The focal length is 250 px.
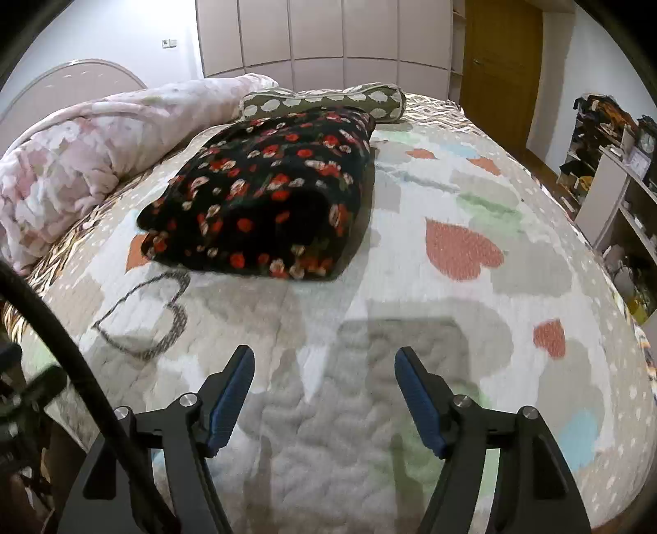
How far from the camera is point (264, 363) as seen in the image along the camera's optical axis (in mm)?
162

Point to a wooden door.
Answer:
(501, 62)

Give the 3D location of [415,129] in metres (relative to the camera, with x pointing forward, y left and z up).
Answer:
(0.526, -0.233, 0.391)

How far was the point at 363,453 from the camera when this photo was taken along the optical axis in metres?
0.12

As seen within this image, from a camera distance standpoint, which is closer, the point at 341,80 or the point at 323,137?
the point at 323,137

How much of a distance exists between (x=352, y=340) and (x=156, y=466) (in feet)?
0.56

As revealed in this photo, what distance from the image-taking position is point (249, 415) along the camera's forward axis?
13.8 cm

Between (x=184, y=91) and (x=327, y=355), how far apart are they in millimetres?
782

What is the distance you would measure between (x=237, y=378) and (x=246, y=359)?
0.045 ft

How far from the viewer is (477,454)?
0.155 feet

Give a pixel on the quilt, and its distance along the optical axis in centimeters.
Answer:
[452,329], 17.4 centimeters

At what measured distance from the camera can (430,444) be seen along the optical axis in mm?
64

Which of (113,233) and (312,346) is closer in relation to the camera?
(312,346)

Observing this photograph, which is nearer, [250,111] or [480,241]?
[480,241]

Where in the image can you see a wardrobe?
(320, 41)

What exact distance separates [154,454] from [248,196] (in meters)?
0.20

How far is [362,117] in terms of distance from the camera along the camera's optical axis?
0.30 m

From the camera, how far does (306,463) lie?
120 millimetres

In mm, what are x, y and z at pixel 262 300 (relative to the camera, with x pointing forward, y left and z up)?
(199, 50, -14)

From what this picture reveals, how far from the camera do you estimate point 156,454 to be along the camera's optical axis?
0.11 meters
